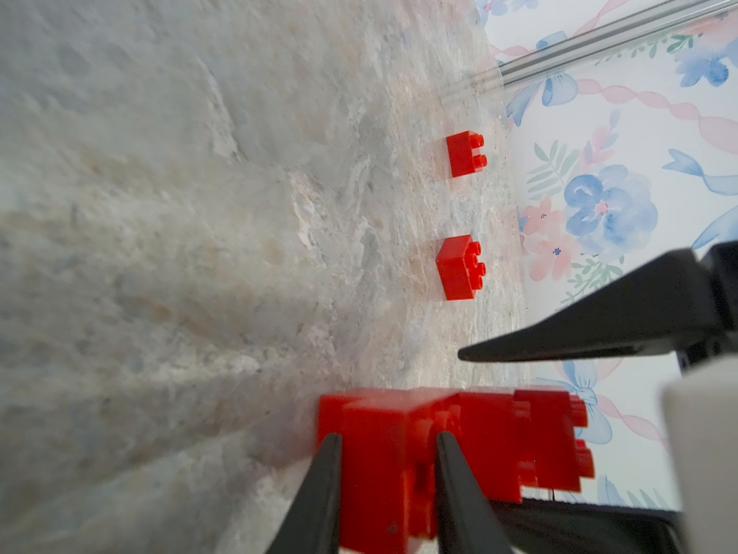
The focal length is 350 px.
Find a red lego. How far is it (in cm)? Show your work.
Location: (459, 267)
Endpoints: (454, 237), (469, 299)
Size in the image = √((469 - 454)² + (299 - 237)²) = 64 px
Actual size ≈ 4.2 cm
Depth = focal length · actual size / size in the image = 350 · 4.2 / 64 = 23.0 cm
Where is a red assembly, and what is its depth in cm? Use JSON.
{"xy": [510, 428], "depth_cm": 11.7}
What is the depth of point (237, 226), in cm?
9.7
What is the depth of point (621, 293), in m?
0.097
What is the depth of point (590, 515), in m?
0.116
